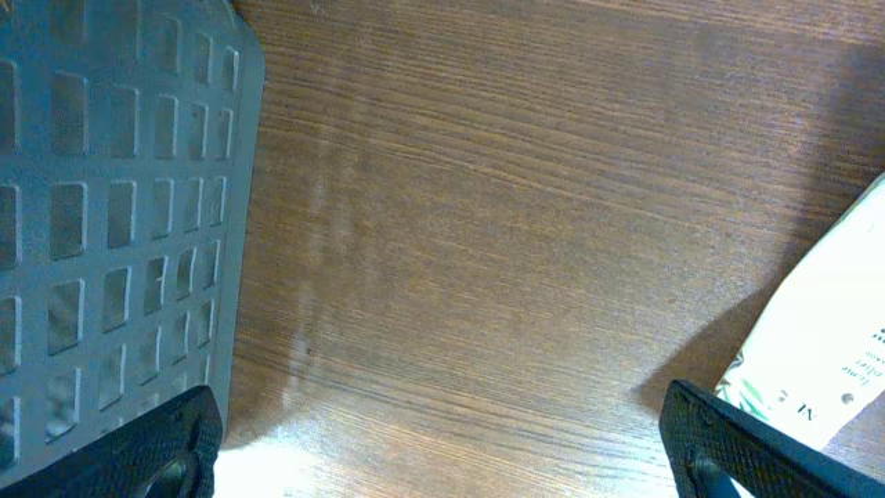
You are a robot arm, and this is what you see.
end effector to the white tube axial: 12 centimetres
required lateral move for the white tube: right
